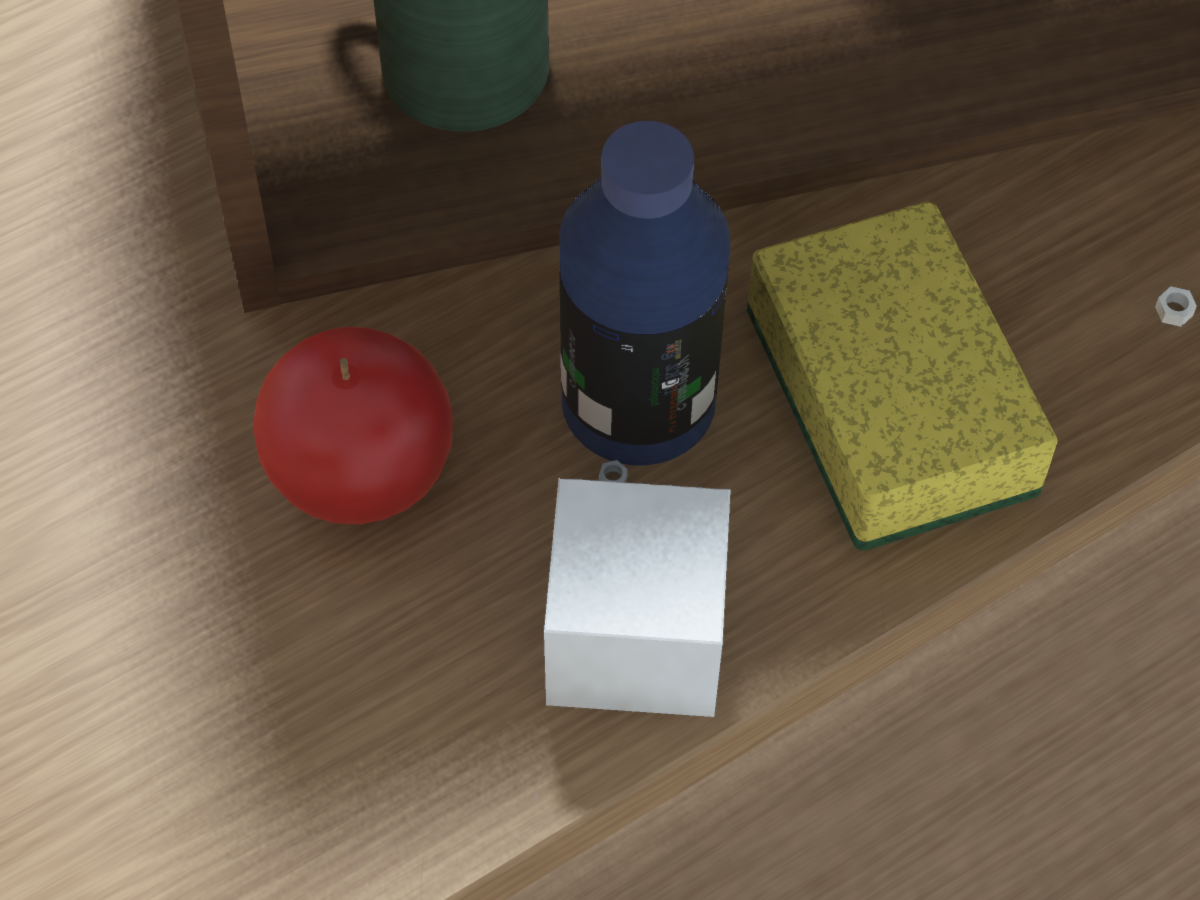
Prompt: At what distance from the camera does the sponge near <898, 375> appear? Answer in a sentence.
Response: Relative to the camera, the sponge near <898, 375> sits at a depth of 87.3 cm.

Prompt: Which of these two is further from the camera: the bottle near <642, 300>, the nut near <1180, 299>? Answer in a sentence.
Response: As for the bottle near <642, 300> and the nut near <1180, 299>, the farther away is the nut.

Prompt: What distance is there between pixel <241, 10> and the nut near <1180, 299>? Answer in a sentence.
Response: The distance of pixel <241, 10> from the nut near <1180, 299> is about 39.5 cm.

Prompt: checking depth order, pixel <931, 32> or pixel <396, 825> nearer the camera? Answer in a sentence.
Response: For pixel <931, 32> versus pixel <396, 825>, closer to the camera is pixel <396, 825>.

Prompt: Estimate the distance between the camera and pixel <864, 83>. Answer in a sentence.
Response: The camera's distance to pixel <864, 83> comes out to 97.3 cm.

Prompt: Judge whether pixel <241, 10> lies more than 50 cm away from the camera.
Response: Yes

